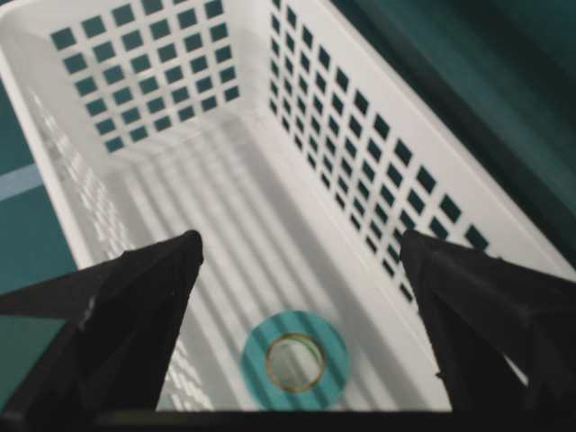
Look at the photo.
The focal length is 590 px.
Check whether the distance from the camera to point 251,305 exceeds 40cm. True or false? Answer: false
Point 294,30 and point 405,163: which one is nearer to the camera? Answer: point 405,163
Need depth of point 315,142 from the camera. Answer: 33.0cm
From this vantage point, how far off is point 377,401? Answer: 28.5cm
I need the actual distance from point 284,223 to point 52,129, not the on-screen one. Answer: 13.8cm
Camera-to-point 284,223 range? Answer: 33.7cm
